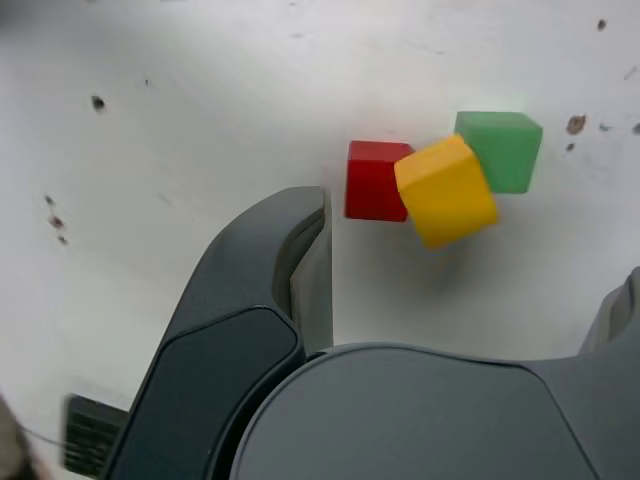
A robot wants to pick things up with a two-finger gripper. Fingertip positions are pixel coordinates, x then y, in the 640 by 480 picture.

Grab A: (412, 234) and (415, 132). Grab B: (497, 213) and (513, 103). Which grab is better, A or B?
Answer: A

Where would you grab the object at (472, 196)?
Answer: [[396, 139], [417, 241]]

